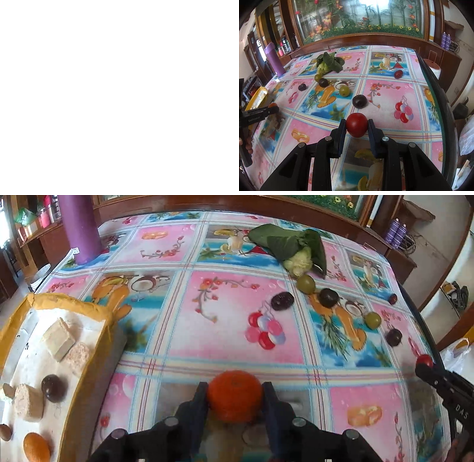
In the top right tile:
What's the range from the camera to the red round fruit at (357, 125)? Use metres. approx. 0.104 m
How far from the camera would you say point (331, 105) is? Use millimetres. approx. 187 mm
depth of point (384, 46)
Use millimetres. approx. 305 mm
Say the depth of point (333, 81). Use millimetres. approx. 245 mm
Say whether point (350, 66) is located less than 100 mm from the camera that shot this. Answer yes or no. no
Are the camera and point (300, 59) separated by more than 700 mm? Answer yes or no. no
